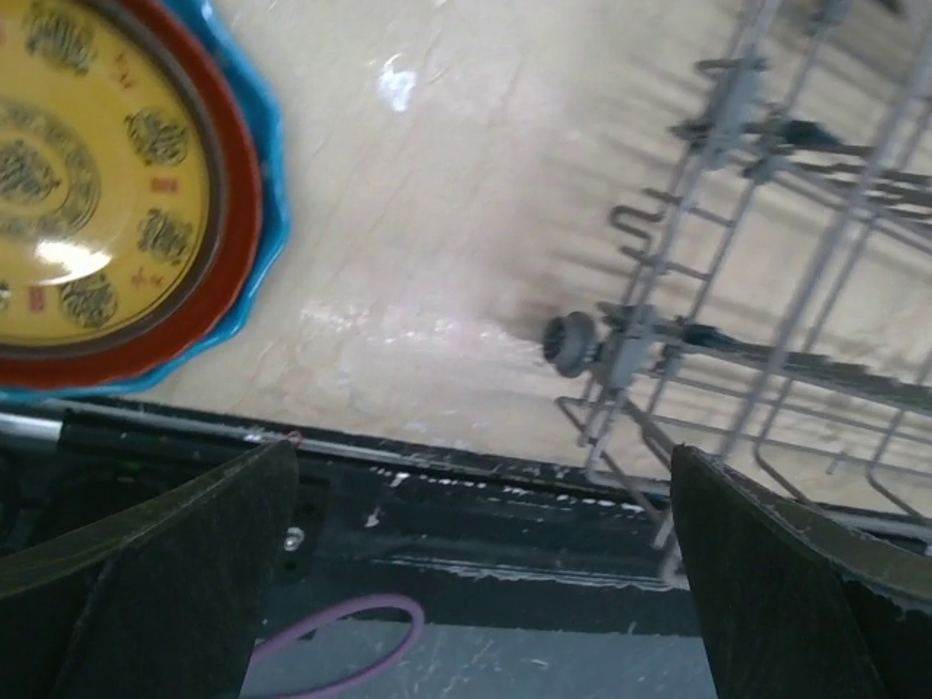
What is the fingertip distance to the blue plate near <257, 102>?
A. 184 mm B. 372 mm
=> A
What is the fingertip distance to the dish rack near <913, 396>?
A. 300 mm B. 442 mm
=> B
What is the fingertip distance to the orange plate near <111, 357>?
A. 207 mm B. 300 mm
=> A
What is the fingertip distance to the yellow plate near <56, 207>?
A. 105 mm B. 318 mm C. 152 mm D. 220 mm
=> D
